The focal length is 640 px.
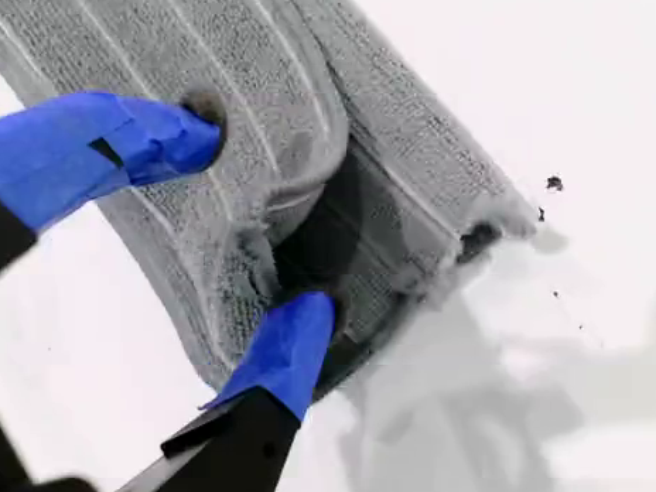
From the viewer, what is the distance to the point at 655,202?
15.0 centimetres

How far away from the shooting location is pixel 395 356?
200 millimetres

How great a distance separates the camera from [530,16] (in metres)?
0.160

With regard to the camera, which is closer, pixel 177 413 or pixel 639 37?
pixel 639 37

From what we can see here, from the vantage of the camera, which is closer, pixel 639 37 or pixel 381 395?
pixel 639 37

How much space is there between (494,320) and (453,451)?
0.148ft

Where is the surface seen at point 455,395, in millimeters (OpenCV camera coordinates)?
(38, 45, 190)

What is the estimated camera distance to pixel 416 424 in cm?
20.0

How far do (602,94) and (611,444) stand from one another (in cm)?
9.2

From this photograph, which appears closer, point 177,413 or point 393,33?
point 393,33

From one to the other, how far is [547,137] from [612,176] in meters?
0.019

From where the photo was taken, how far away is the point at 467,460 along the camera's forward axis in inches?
7.58

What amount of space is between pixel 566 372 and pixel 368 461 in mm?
76

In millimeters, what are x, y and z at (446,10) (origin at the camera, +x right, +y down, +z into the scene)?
(32, -65, 172)

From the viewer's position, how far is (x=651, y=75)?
0.146 meters

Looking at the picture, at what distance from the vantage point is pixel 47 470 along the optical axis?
0.334 meters

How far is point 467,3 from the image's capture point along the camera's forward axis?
169mm

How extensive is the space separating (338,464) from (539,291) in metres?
0.096

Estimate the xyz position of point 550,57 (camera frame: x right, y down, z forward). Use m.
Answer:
(0.057, -0.048, 0.158)

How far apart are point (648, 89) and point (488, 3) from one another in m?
0.047

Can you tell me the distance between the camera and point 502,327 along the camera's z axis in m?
0.178
